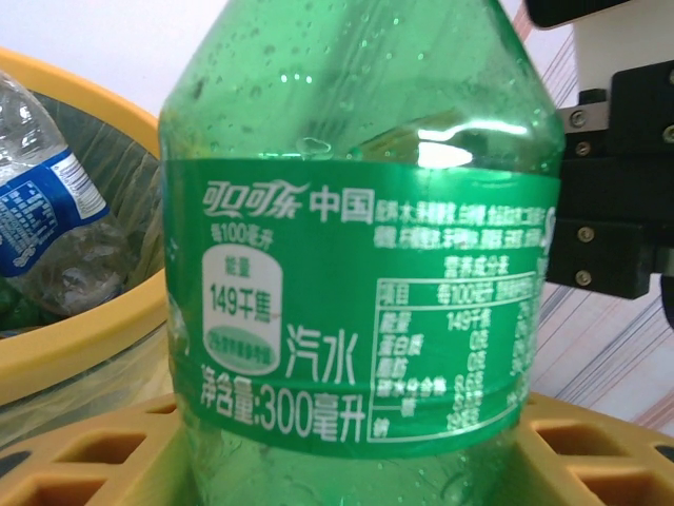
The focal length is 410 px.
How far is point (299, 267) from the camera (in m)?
0.048
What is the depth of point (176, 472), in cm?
6.7
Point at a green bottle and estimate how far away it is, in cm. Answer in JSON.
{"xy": [361, 150], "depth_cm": 4.6}
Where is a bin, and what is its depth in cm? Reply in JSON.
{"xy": [95, 363], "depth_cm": 13.4}
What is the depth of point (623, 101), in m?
0.119
